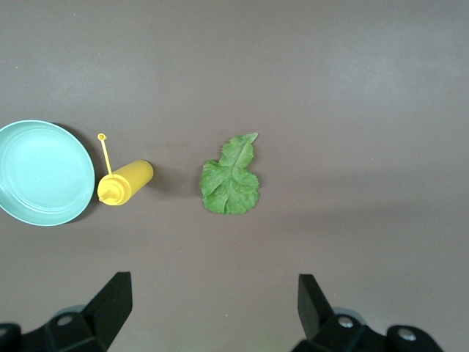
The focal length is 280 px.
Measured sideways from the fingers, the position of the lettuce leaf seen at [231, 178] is 0.2 inches right.
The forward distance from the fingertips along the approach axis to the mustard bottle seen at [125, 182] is 10.0 inches.
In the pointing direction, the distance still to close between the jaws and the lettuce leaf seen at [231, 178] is 15.1 inches.
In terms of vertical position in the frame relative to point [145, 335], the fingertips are further up.
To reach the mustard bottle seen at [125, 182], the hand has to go left.
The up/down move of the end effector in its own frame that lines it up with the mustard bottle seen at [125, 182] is 0.9 inches up.
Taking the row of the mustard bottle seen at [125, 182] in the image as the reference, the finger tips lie below it.
